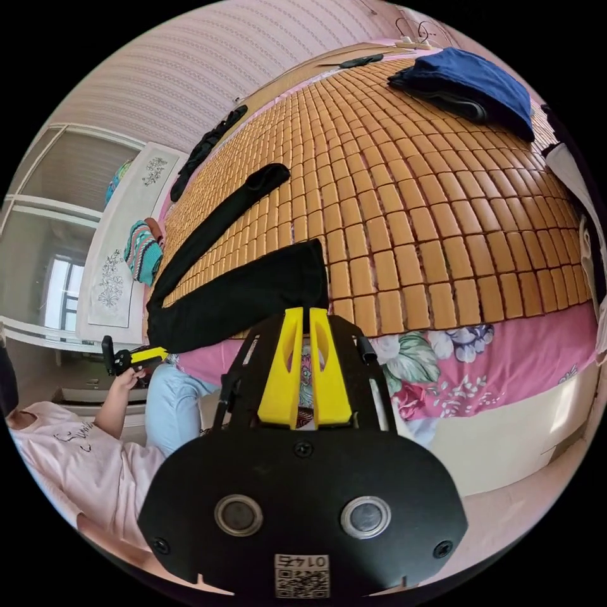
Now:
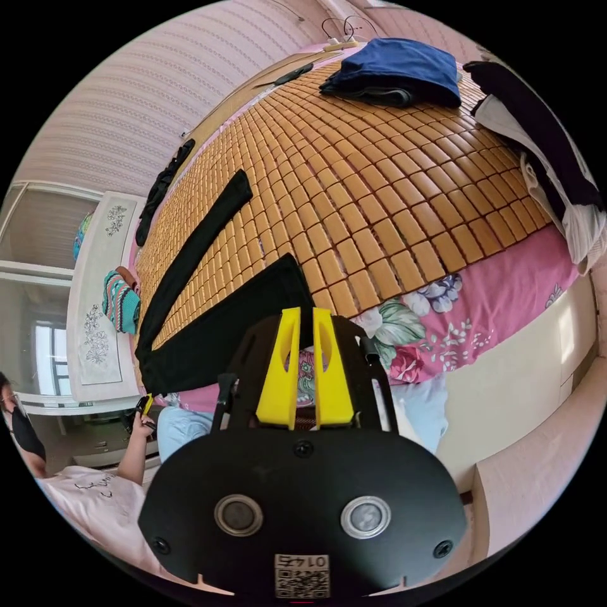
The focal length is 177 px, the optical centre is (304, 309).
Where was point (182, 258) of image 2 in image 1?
[210, 224]
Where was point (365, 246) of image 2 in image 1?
[404, 264]
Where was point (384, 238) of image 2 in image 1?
[428, 261]
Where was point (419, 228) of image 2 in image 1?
[468, 262]
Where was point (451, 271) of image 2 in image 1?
[487, 321]
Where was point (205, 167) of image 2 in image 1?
[252, 136]
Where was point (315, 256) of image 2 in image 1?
[347, 259]
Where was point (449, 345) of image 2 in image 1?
[457, 396]
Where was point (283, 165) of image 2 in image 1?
[335, 150]
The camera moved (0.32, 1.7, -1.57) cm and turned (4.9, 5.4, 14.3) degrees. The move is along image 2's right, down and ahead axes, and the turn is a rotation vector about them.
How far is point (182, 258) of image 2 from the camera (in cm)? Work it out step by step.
In image 1: (210, 224)
Lens distortion: too large to triangulate
Depth by eye ≈ 36.9 cm
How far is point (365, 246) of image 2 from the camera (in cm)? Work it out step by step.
In image 1: (404, 264)
Lens distortion: too large to triangulate
Depth by eye ≈ 16.4 cm
